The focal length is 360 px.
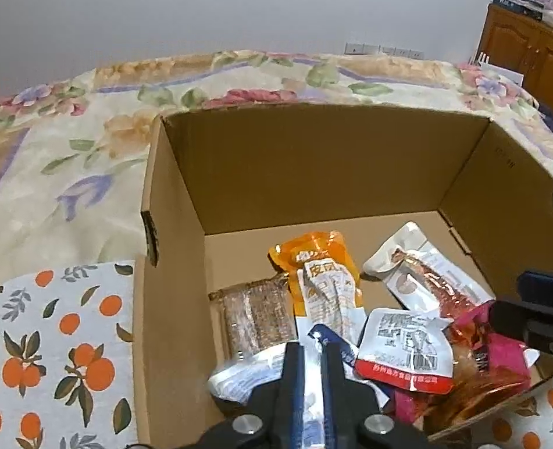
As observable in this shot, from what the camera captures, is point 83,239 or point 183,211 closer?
point 183,211

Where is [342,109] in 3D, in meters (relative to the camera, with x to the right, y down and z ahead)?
(0.052, -0.094, 0.276)

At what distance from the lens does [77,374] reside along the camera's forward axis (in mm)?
225

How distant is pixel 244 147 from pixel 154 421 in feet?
0.717

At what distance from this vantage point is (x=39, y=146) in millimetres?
487

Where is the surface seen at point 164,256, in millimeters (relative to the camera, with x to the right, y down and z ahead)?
(-60, 16, 185)

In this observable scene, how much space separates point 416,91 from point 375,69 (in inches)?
4.21

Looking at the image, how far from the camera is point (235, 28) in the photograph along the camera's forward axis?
1389 mm

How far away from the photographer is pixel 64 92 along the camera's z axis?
622mm

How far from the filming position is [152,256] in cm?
17.6

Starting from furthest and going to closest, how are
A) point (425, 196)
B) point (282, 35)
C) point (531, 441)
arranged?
point (282, 35)
point (425, 196)
point (531, 441)

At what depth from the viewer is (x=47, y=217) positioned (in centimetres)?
38.5

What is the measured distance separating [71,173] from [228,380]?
413mm

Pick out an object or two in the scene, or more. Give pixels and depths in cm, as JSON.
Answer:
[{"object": "open cardboard box", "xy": [317, 167], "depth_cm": 30.9}, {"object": "orange-print cloth", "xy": [44, 371], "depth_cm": 22.4}]

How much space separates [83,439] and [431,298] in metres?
0.295

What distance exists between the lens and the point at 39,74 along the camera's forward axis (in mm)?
1262

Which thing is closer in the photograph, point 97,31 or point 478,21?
point 97,31

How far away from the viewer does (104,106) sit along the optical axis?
603mm
